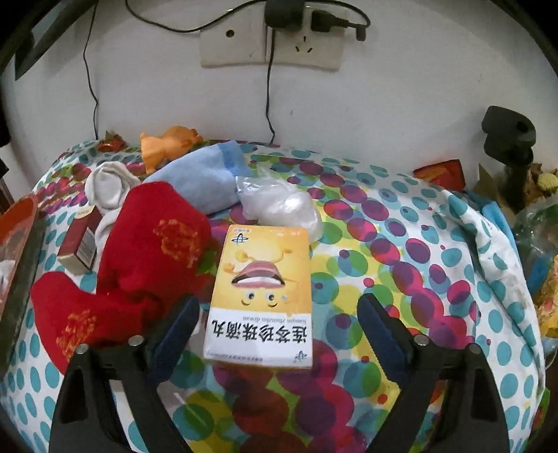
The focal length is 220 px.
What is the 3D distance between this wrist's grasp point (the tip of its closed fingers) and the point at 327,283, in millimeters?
36

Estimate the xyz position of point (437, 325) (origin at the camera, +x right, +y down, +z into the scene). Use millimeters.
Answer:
(119, 67, 118)

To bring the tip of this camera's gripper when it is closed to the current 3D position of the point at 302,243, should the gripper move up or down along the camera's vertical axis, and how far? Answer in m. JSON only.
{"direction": "up", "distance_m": 0.033}

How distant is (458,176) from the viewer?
0.217m

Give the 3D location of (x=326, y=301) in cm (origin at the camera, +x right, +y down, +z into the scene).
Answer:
(3.2, 4.3, 13.6)

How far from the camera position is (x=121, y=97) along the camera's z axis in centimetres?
23.2

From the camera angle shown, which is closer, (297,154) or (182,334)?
(182,334)

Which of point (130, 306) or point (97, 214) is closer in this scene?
point (130, 306)

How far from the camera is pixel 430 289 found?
139mm

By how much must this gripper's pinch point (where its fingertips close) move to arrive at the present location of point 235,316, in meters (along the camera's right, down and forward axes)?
(-0.021, 0.002, -0.032)

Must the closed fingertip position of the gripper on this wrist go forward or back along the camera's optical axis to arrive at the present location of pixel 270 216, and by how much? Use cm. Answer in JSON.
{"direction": "forward", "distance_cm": 2.1}

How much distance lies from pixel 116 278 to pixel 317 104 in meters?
0.264

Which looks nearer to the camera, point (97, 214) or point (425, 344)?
point (425, 344)

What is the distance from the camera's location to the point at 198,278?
14.3 centimetres

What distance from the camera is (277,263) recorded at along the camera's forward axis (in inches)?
4.67

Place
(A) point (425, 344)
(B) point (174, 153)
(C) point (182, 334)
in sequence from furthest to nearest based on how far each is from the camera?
(B) point (174, 153)
(C) point (182, 334)
(A) point (425, 344)

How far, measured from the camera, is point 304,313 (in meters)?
0.100

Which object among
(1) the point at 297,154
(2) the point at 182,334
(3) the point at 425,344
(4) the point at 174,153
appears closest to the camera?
(3) the point at 425,344

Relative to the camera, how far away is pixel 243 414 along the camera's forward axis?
0.283ft

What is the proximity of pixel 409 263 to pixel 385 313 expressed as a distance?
0.309 ft

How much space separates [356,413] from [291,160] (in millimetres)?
254

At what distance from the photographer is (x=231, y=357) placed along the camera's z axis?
84 mm

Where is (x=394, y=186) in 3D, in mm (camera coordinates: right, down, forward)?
(141, -60, 229)

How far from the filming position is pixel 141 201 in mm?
111

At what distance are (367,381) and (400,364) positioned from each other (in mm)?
55

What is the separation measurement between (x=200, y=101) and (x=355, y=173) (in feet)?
0.748

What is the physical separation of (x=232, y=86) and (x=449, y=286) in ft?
1.054
